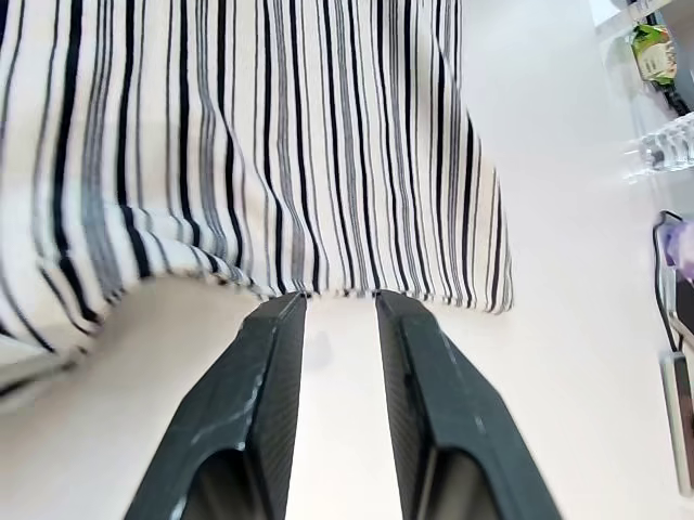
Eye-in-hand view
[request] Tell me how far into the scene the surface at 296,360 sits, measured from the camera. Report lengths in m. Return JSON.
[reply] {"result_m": 0.084}
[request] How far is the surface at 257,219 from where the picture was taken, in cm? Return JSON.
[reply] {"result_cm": 13.6}
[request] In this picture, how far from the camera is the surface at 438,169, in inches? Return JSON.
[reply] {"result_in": 8.4}
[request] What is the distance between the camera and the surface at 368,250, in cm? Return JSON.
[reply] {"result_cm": 17.3}
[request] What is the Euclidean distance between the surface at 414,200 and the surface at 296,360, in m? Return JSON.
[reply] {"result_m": 0.145}
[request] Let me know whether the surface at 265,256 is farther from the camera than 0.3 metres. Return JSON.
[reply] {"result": false}
